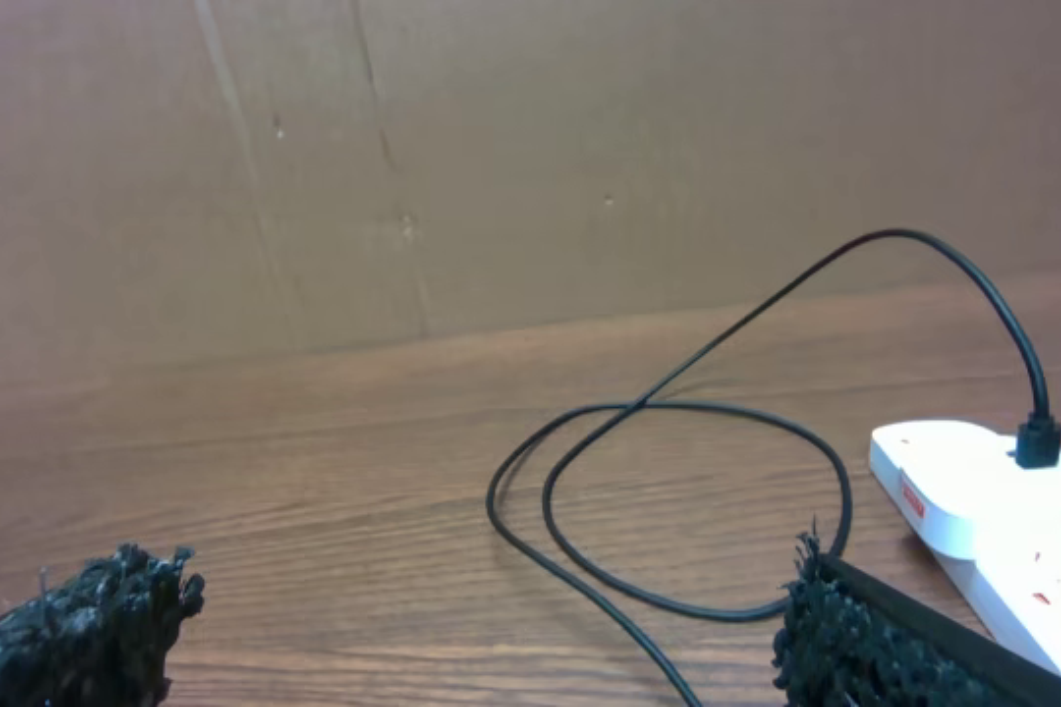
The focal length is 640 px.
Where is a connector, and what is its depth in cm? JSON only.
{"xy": [1040, 429], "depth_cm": 26.4}
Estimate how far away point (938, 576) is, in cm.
29.3
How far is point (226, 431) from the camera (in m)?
0.547
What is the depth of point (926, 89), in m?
0.505
